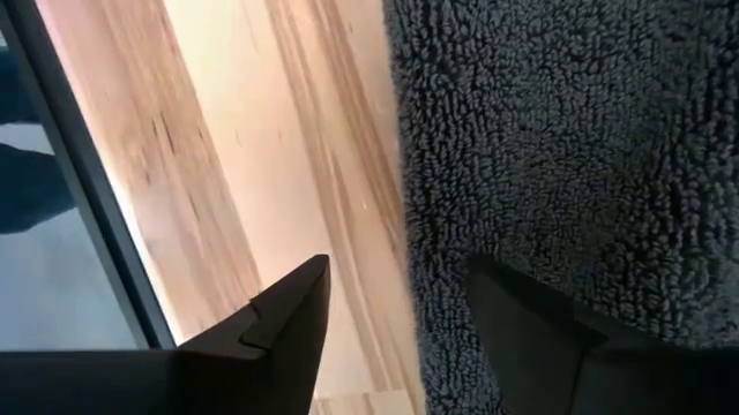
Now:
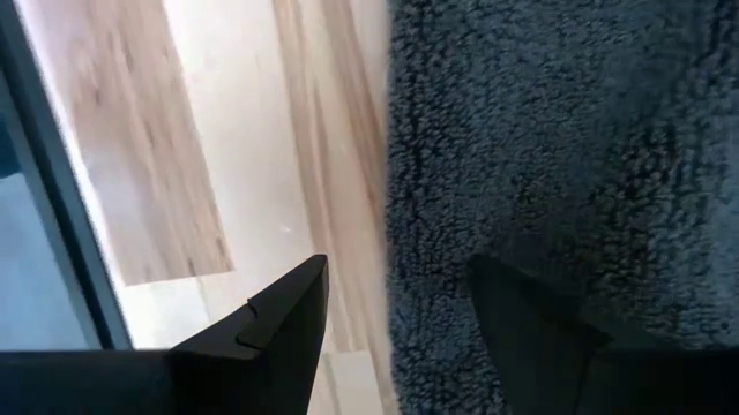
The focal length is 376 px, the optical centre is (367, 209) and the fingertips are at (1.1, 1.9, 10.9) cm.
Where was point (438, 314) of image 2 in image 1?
[465, 365]
